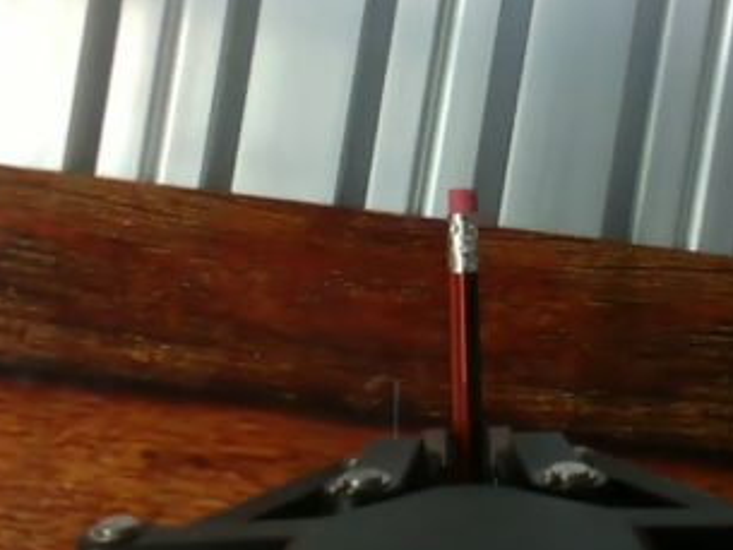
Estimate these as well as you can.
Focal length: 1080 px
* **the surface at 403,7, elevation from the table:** 0mm
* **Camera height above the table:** 318mm
